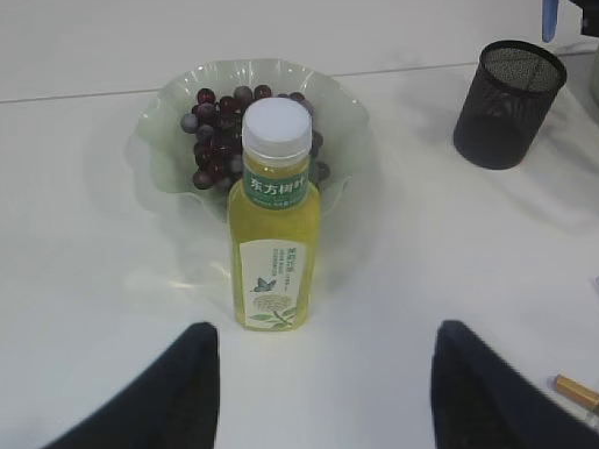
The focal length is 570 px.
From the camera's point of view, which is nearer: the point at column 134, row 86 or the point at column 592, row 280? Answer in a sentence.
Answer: The point at column 592, row 280 is nearer.
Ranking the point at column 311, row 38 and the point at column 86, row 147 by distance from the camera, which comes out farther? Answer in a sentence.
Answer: The more distant is the point at column 311, row 38.
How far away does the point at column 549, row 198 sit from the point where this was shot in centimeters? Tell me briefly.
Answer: 58 centimeters from the camera.
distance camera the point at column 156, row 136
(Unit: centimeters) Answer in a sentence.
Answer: It's about 53 centimeters away.
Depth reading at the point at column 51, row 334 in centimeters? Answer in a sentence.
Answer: The point at column 51, row 334 sits about 46 centimeters away.
